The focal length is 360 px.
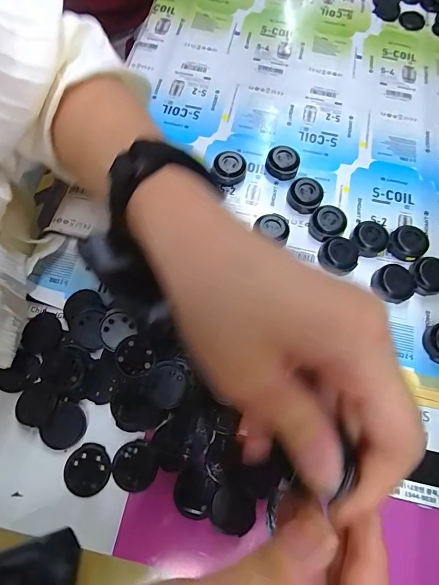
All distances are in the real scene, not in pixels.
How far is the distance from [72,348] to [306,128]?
29.3 cm

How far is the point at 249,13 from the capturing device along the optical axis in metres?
0.422

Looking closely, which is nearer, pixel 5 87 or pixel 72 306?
pixel 5 87

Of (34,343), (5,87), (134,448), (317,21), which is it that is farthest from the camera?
(317,21)

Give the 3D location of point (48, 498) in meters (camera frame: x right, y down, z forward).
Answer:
(-0.110, 0.132, 0.234)

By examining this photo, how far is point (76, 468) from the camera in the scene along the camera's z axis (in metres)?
0.237

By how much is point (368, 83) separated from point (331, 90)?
0.147ft

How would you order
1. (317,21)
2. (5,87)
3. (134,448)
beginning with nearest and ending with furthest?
1. (5,87)
2. (134,448)
3. (317,21)

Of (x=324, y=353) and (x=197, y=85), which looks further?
(x=197, y=85)

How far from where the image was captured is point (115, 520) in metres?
0.232

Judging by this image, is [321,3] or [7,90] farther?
[321,3]

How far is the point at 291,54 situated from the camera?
39.9 centimetres

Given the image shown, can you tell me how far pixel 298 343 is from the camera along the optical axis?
10.6 centimetres

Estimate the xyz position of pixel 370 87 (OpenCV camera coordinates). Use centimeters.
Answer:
(16.0, -21.6, 38.5)

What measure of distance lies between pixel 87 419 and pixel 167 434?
0.182 ft

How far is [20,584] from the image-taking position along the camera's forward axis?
15.8 centimetres

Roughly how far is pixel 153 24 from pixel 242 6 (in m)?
0.109

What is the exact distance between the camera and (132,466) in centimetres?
23.8

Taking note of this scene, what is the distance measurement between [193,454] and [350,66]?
41.3 centimetres

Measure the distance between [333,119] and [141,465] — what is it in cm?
35.2

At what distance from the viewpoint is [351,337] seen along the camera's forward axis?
0.105m

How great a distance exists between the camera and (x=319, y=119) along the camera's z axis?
0.363 m

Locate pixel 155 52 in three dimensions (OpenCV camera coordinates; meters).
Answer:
(-0.068, -0.256, 0.389)
